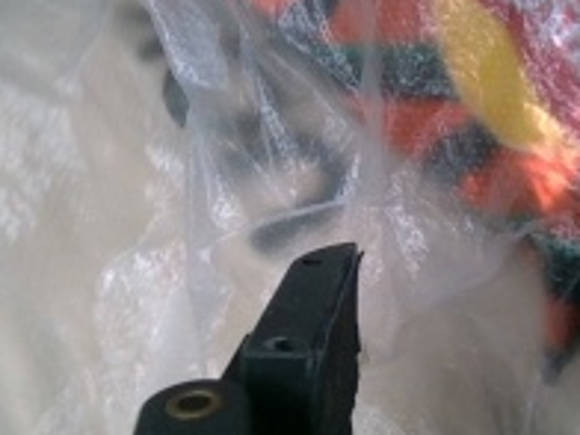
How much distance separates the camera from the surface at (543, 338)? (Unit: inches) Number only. 3.8
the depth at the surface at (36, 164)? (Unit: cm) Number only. 16.1
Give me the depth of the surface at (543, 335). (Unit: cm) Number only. 9.5
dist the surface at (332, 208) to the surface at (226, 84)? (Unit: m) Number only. 0.042
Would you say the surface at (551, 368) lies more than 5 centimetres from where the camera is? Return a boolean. True
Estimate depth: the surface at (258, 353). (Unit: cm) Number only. 7.2
